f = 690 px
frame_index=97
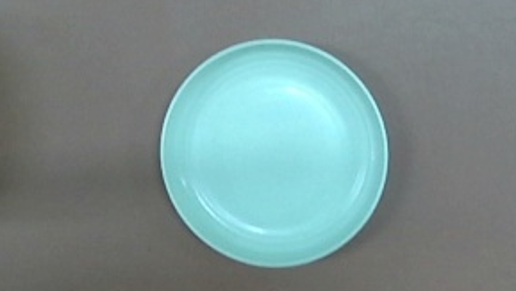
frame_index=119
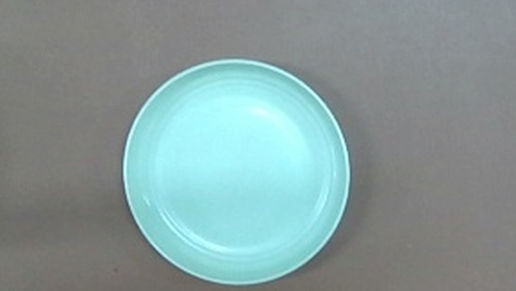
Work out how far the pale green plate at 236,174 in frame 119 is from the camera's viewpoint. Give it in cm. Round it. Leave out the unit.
62
